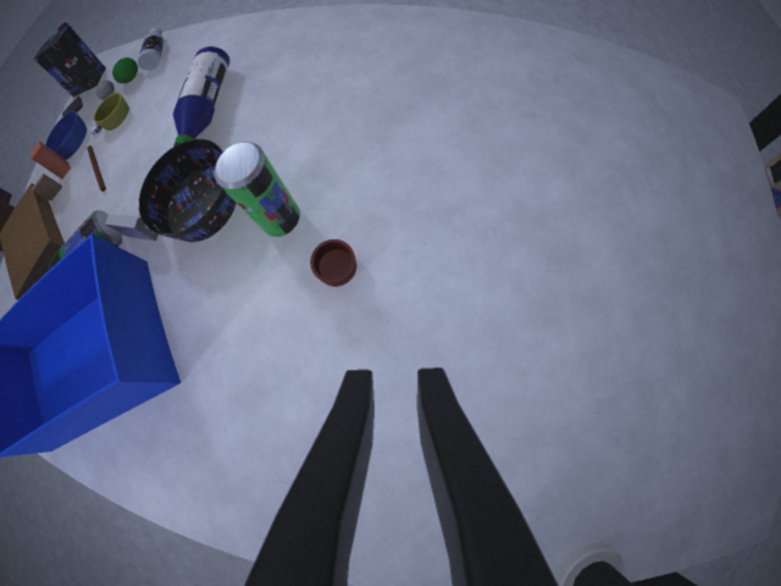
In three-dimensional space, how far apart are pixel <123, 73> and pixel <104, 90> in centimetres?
About 5.7 cm.
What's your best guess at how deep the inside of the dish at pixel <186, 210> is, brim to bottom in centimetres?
About 5.6 cm.
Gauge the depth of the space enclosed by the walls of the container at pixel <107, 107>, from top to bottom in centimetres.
About 3.2 cm.
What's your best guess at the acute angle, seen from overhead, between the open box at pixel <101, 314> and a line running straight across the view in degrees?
About 27 deg.
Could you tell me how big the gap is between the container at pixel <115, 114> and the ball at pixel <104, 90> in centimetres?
About 4.1 cm.
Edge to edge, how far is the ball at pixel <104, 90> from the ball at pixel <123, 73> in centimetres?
About 1.0 cm.
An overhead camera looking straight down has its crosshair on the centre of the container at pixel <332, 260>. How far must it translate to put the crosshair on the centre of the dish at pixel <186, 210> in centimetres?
About 22.2 cm.
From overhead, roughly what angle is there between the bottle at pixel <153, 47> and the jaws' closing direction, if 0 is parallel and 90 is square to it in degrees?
About 76 deg.
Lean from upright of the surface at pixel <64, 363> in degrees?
About 90 deg.
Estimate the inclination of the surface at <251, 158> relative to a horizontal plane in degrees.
About 2 deg.
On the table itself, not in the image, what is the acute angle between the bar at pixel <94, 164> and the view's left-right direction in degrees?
About 50 deg.
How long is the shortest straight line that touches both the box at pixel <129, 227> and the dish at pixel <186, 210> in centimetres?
About 0.8 cm.
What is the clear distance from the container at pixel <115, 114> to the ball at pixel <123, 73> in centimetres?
About 4.5 cm.
